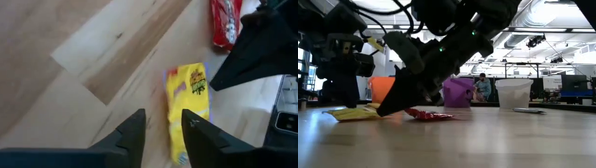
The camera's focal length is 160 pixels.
<question>Horizontal alignment with the red packet seen at x=226, y=20 requires moving which way, left or right?
a. right
b. left</question>
<answer>a</answer>
<question>how far in front of the tool tip is the red packet seen at x=226, y=20, along the approach
a. 9.8 cm
b. 15.0 cm</question>
<answer>a</answer>
